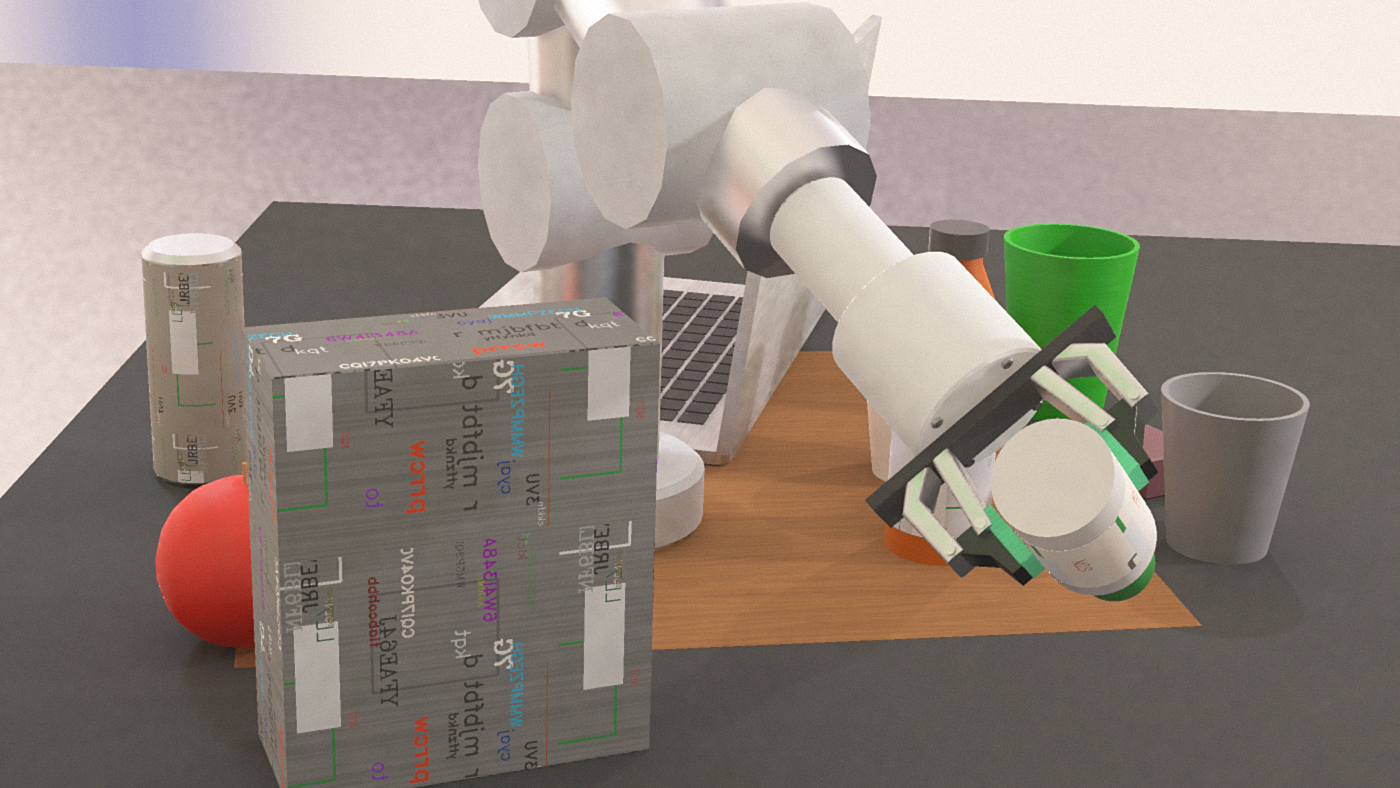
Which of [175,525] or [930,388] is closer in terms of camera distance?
[930,388]

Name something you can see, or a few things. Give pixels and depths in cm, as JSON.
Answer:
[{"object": "box", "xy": [451, 541], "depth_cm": 83.7}, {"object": "bottle", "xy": [1076, 509], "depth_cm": 71.6}]

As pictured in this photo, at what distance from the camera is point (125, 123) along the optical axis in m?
5.01

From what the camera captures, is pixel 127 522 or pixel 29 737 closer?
pixel 29 737

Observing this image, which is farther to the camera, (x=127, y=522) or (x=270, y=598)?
(x=127, y=522)

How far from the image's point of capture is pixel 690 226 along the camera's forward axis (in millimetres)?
1070

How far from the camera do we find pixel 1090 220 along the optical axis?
4433 mm

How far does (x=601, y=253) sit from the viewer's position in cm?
105.9

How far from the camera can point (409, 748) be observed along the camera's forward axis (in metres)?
0.86

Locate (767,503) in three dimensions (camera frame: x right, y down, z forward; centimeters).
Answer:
(3.8, 6.1, 117.1)

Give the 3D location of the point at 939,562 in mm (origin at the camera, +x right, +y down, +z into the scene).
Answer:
(125, 88, 1098)

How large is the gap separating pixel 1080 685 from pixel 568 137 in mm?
359

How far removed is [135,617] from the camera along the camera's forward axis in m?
1.01

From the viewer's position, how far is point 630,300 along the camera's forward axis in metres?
1.07

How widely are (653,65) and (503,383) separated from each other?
5.61 inches

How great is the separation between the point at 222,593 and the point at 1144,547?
419 millimetres

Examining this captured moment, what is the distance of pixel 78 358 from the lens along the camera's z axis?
3.38m

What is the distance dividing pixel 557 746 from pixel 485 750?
32mm
